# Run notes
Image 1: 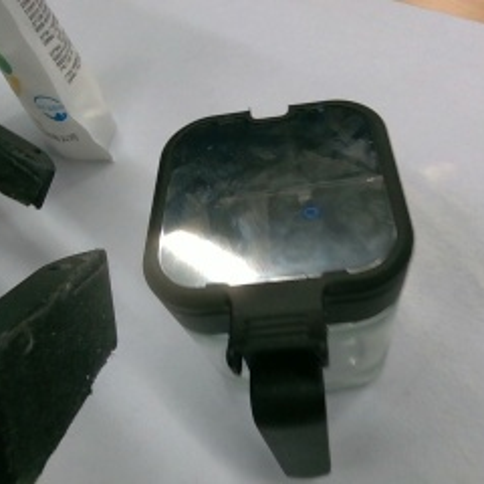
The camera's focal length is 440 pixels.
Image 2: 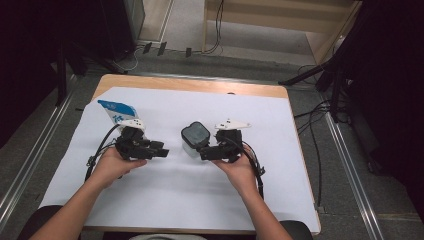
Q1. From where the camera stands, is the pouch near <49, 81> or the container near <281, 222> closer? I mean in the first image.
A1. The container

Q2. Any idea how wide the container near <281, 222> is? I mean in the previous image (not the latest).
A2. 69 millimetres

